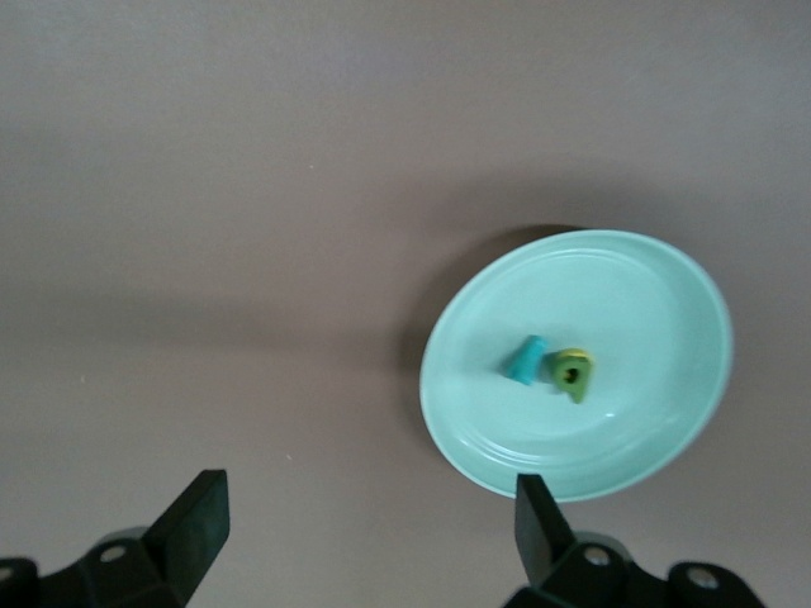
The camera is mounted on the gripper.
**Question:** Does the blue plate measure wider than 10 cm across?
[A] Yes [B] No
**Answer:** [A]

